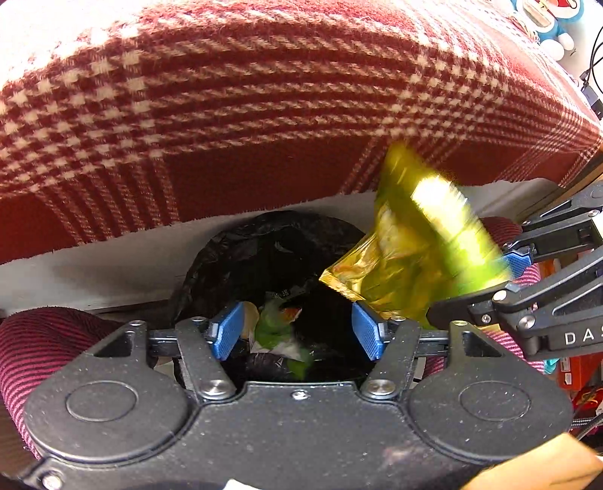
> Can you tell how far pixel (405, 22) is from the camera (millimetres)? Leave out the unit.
99
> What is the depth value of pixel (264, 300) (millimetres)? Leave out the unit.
408
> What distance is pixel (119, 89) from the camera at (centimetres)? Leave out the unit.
8.2
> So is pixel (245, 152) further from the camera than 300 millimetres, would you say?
No.
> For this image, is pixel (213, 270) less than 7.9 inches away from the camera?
No.
